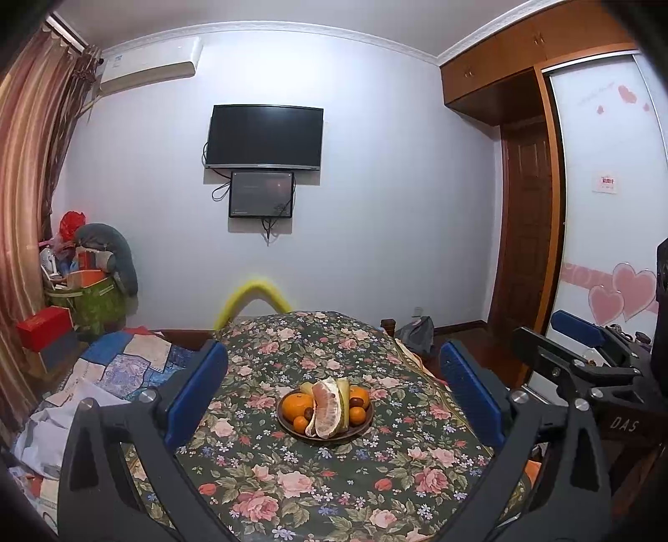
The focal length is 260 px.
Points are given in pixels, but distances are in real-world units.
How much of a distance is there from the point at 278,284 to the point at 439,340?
4.803 ft

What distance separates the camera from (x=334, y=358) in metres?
0.728

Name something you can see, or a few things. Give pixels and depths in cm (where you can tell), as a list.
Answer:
- black TV (264,138): 140.6 cm
- white air conditioner (150,64)
- brown plate (325,440): 37.5 cm
- yellow curved bar (254,286): 160.5 cm
- smaller screen (261,193): 146.9 cm

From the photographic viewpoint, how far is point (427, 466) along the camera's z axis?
31.4cm

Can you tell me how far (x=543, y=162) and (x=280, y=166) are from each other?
207.4 cm

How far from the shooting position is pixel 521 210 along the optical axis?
1779 millimetres

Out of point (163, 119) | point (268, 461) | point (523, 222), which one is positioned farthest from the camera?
point (523, 222)

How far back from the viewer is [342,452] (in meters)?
0.365

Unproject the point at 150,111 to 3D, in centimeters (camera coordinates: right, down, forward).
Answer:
(-129.7, -110.8, 118.9)

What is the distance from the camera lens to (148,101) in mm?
1165

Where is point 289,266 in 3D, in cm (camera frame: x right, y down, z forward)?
(-30.1, -1.7, 167.7)

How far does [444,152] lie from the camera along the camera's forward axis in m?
1.826

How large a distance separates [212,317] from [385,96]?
2.053 meters

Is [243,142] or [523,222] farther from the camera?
[523,222]

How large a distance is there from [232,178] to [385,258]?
118.6 cm

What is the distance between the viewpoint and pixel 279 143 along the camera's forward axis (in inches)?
56.63

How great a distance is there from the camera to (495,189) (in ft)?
6.723

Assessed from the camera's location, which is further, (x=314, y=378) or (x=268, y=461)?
(x=314, y=378)
